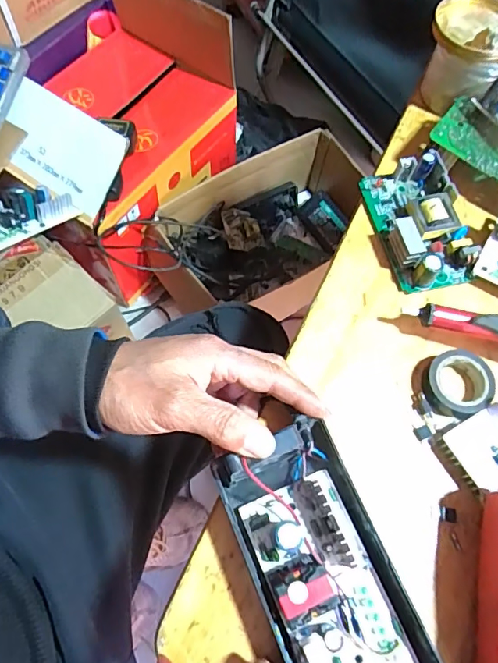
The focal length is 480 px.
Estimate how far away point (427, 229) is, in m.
0.406
